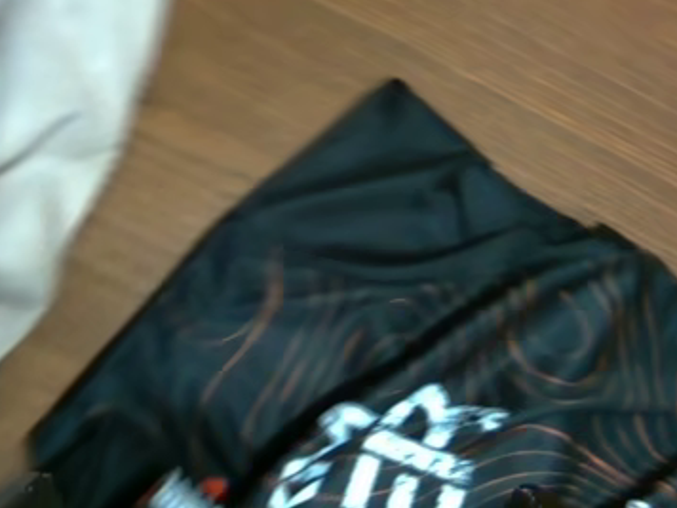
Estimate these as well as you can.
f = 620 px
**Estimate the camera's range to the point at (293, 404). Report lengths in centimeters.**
26.3 cm.

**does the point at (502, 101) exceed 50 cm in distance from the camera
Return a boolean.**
False

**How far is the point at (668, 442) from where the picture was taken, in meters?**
0.316 m.

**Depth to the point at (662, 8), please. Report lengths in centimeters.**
38.6 cm.

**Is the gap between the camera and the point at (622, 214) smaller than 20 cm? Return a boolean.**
False

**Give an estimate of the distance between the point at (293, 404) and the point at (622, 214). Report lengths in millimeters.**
205 mm.

